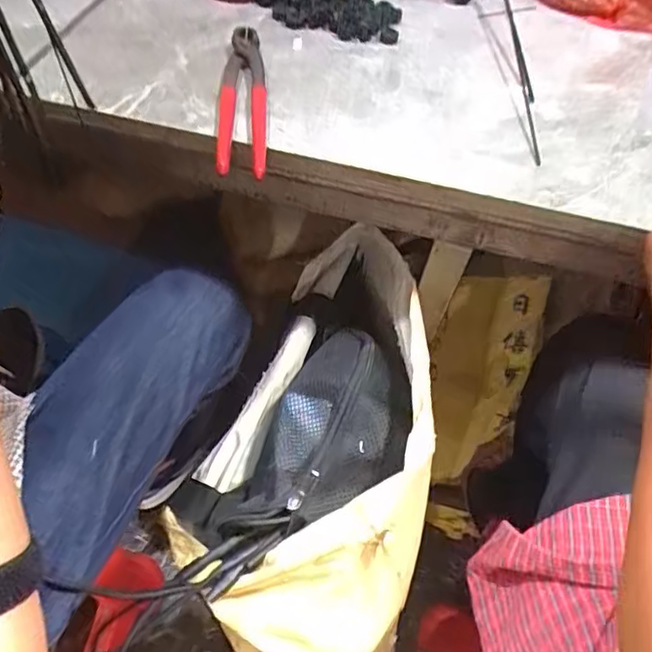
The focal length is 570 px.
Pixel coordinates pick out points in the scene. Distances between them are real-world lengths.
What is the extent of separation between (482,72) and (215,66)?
25.7 cm

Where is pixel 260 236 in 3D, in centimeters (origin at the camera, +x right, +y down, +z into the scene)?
(-11.2, -15.2, 96.1)

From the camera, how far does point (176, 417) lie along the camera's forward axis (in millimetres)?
503

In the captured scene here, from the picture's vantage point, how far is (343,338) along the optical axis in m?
0.589

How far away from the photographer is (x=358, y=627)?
1.497 feet

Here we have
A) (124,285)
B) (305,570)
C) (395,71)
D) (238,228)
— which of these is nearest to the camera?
(305,570)

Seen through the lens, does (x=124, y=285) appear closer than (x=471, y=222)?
No

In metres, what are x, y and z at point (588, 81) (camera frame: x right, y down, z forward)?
(0.255, -0.238, 0.549)

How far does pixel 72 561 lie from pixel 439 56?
0.542m

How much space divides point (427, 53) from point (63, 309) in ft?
2.125

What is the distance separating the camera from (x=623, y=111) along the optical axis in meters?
0.522

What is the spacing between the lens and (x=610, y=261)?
0.476 m

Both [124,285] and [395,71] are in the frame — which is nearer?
[395,71]

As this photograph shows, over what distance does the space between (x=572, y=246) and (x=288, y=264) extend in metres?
0.615

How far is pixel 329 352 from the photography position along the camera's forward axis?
57.0 cm

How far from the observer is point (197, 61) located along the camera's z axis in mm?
519

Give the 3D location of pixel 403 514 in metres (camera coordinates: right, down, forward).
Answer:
(0.060, 0.146, 0.445)

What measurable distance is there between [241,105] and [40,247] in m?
0.540

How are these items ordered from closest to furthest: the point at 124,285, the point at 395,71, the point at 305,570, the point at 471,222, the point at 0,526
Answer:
1. the point at 0,526
2. the point at 305,570
3. the point at 471,222
4. the point at 395,71
5. the point at 124,285

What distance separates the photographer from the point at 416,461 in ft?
1.418

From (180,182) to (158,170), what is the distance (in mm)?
74

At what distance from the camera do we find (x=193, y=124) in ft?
1.538

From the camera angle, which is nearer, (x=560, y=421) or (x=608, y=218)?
(x=608, y=218)
